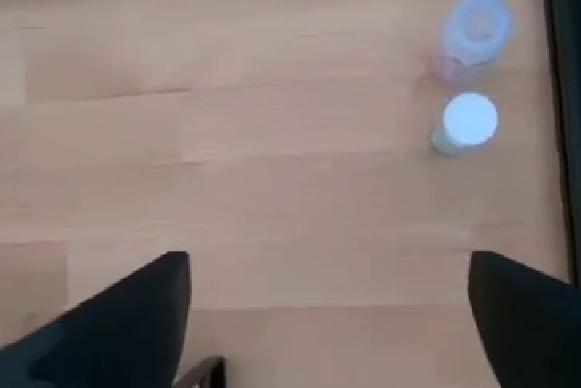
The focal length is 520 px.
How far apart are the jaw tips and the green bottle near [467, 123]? 6.8 inches
